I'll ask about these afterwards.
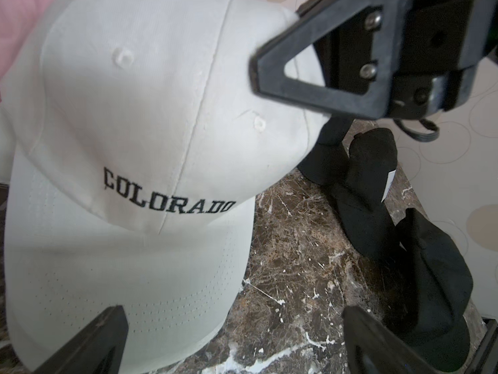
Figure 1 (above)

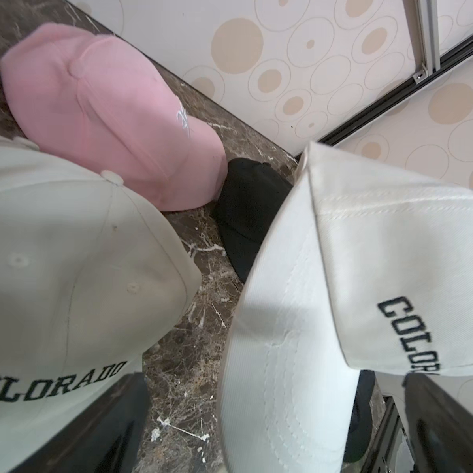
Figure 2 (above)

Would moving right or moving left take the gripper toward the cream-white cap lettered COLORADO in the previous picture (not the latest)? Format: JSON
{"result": "left"}
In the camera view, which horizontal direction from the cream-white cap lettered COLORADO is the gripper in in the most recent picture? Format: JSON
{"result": "left"}
